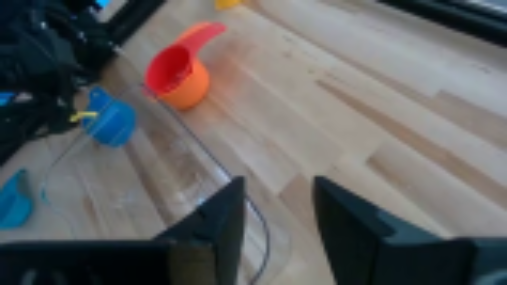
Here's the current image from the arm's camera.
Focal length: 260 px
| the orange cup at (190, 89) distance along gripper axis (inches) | 10.6 |
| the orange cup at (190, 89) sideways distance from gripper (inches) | 4.2 to the left |
